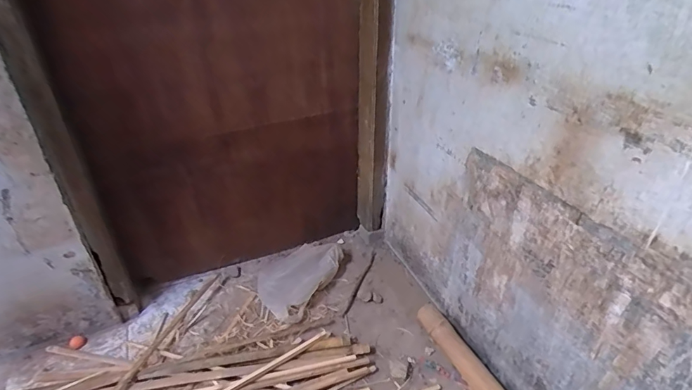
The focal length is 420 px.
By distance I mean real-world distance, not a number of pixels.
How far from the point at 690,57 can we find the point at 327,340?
3.396 ft

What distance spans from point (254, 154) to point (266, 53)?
32.5 centimetres

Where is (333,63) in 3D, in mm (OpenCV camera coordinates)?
(-40, -427, 1372)

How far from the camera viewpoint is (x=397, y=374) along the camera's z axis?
1.161m

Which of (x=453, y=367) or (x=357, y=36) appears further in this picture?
(x=357, y=36)

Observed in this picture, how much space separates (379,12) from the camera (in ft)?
3.905

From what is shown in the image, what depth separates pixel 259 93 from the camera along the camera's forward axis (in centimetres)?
138.6

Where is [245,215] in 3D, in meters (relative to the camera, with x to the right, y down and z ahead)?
(-0.368, 0.076, 1.543)

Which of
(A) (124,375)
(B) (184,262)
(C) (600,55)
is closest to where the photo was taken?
(C) (600,55)

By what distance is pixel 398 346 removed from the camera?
4.085 ft

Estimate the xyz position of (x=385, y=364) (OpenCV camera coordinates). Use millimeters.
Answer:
(110, 475, 1189)

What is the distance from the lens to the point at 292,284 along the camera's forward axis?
1414 mm

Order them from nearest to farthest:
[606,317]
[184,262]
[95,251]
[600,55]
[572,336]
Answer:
[600,55] < [606,317] < [572,336] < [95,251] < [184,262]

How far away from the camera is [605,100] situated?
0.672 m

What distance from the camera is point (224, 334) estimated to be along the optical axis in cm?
130.9

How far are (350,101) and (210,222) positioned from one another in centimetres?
66.0

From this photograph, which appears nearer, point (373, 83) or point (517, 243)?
point (517, 243)

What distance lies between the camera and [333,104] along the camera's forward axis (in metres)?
1.467

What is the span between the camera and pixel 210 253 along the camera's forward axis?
158.1 centimetres

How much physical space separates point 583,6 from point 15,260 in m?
1.459

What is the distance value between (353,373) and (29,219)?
965mm

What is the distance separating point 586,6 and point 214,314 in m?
1.292

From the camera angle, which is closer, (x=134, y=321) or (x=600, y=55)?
(x=600, y=55)
